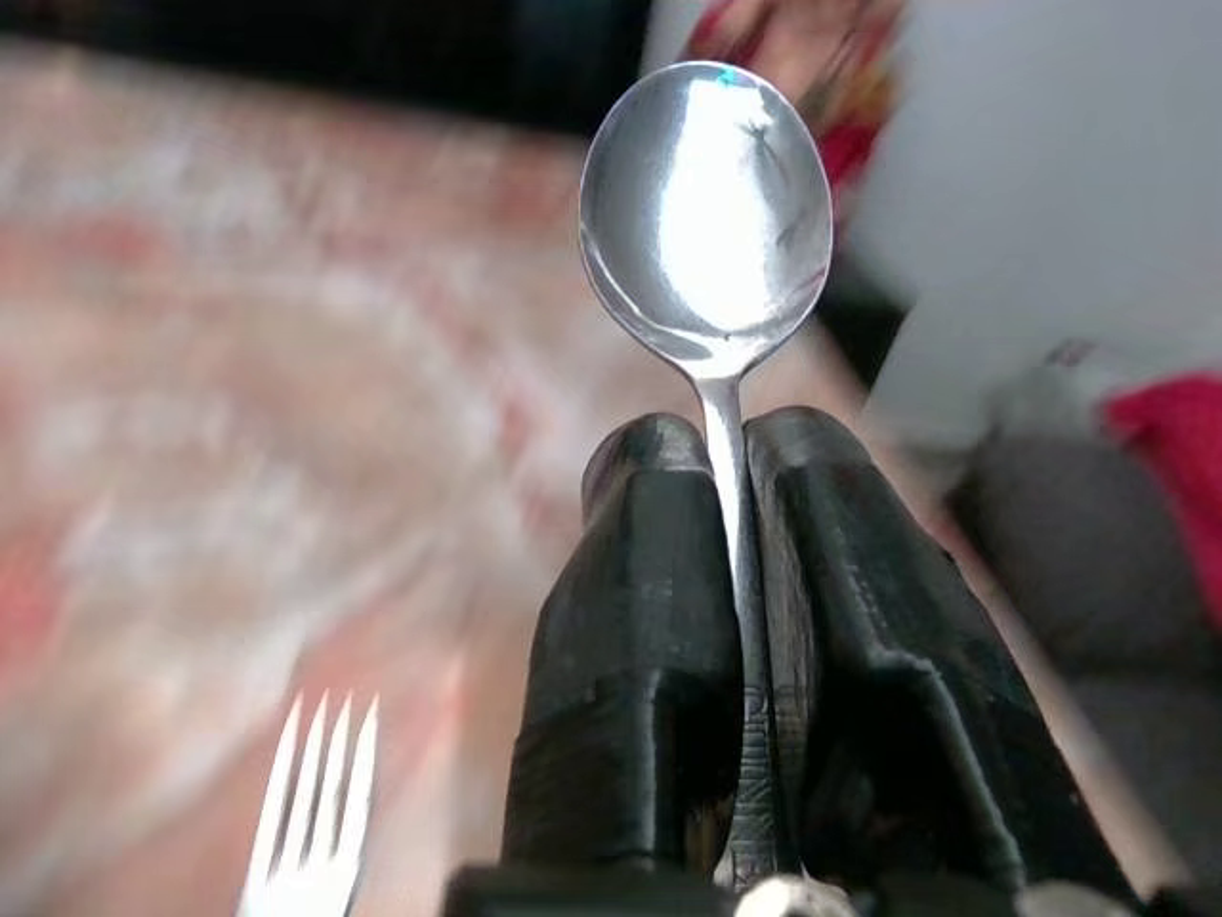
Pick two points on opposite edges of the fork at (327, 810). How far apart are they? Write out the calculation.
Physical size: about 2.8 cm
Endpoints: (265, 797), (369, 820)
Size in pixels = sqrt((369 - 265)^2 + (820 - 797)^2) = 107 px
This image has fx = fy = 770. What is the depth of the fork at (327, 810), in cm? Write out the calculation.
Distance from the camera = focal length * physical size / size in pixels = 770 * 2.8 / 107 = 20.1 cm
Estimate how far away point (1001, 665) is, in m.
0.07
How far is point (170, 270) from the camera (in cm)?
43.2
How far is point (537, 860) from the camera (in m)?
0.06
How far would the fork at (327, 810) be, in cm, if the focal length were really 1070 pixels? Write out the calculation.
Distance from the camera = focal length * physical size / size in pixels = 1070 * 2.8 / 107 = 28.0 cm
